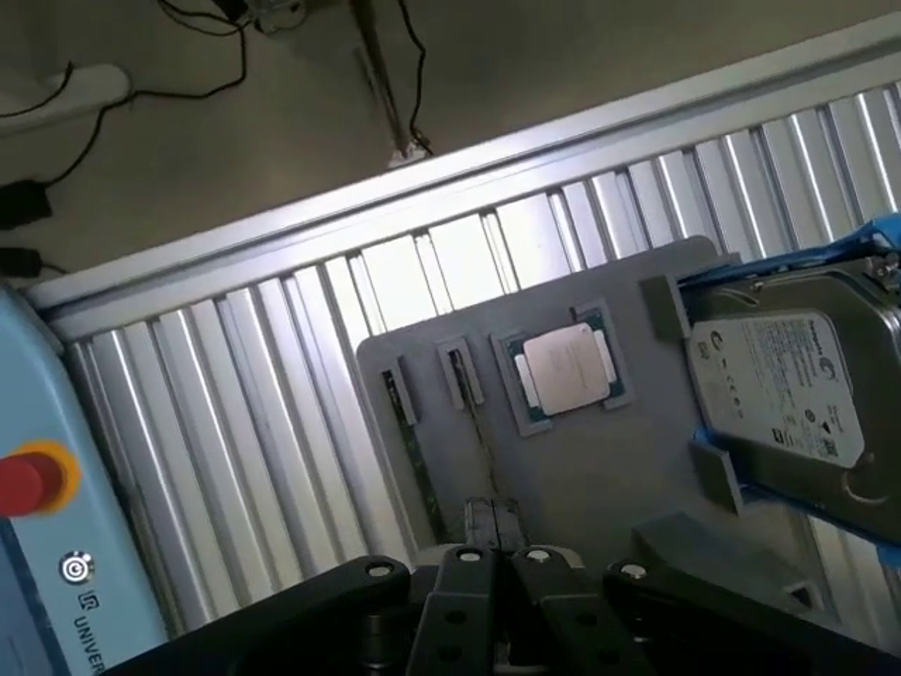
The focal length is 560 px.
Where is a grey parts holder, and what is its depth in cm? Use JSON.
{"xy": [596, 471], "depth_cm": 30.6}
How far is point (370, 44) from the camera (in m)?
0.47
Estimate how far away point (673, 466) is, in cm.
30.6
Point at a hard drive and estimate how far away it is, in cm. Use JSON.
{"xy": [796, 341], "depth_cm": 20.4}
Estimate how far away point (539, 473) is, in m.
0.31
